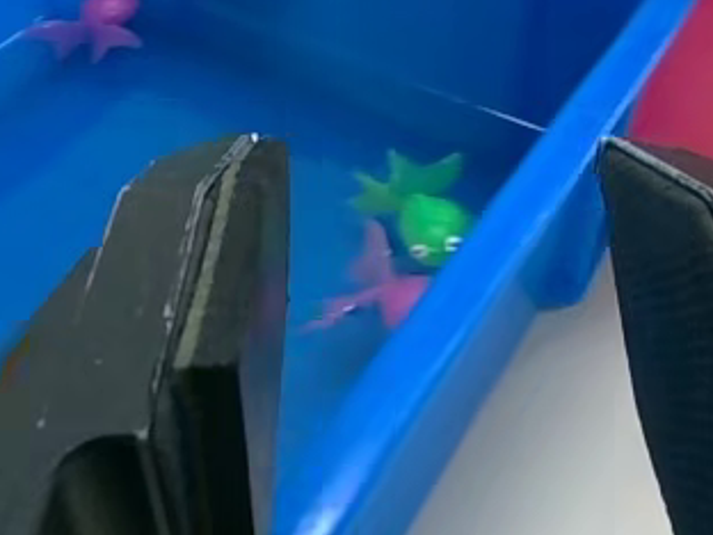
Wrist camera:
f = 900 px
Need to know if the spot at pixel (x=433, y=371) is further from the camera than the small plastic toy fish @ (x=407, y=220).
No
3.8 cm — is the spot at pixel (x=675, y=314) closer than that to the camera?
No
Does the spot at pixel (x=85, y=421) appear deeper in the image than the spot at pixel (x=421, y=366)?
No
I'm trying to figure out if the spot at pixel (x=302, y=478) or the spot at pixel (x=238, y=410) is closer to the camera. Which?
Of the spot at pixel (x=302, y=478) and the spot at pixel (x=238, y=410), the one in front from the camera's view is the spot at pixel (x=238, y=410).
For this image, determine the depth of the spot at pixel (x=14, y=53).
The z-distance from the camera to the spot at pixel (x=14, y=53) is 26.6 cm.
